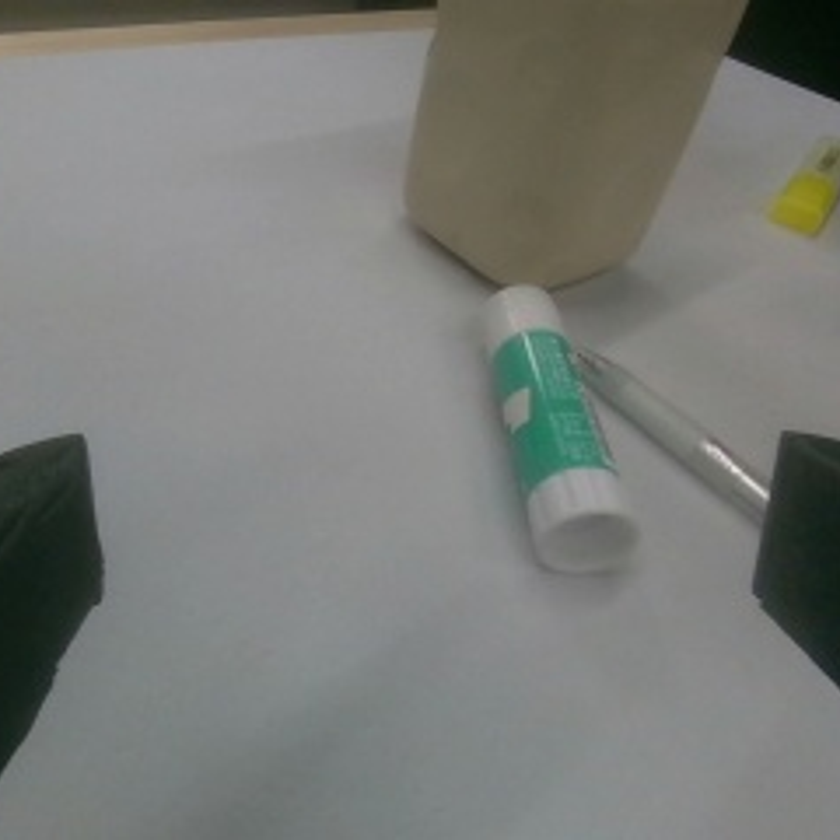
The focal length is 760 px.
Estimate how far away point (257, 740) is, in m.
0.15
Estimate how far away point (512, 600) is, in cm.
18.7
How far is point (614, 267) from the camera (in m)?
0.32
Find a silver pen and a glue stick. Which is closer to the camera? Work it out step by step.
Silver pen: pixel (656, 414), depth ~ 23.4 cm
Glue stick: pixel (582, 530), depth ~ 18.2 cm
Compare the depths: 18.2 < 23.4
Answer: glue stick
